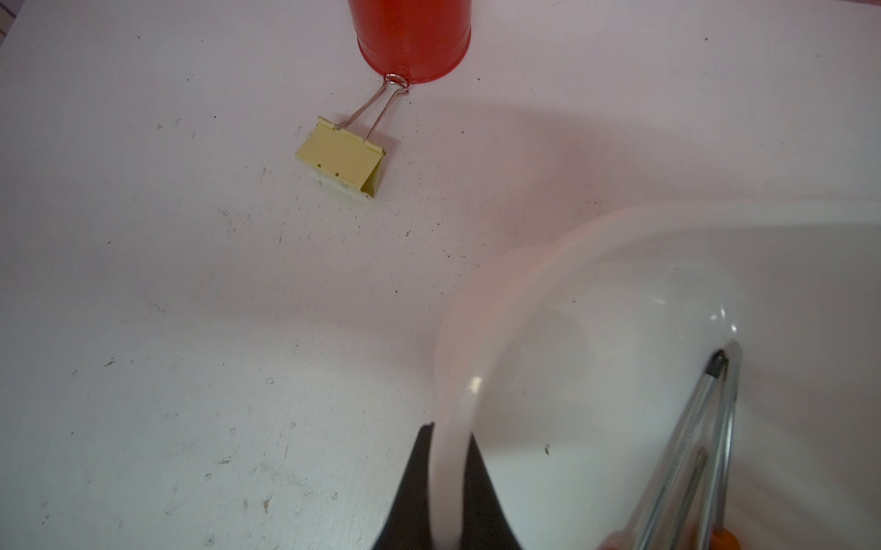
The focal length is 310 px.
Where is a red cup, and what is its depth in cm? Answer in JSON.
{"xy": [414, 35], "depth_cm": 21.0}
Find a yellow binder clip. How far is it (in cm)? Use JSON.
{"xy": [344, 157], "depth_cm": 20.0}
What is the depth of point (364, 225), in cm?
21.5
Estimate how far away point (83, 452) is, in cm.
18.5
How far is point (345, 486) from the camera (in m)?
0.18
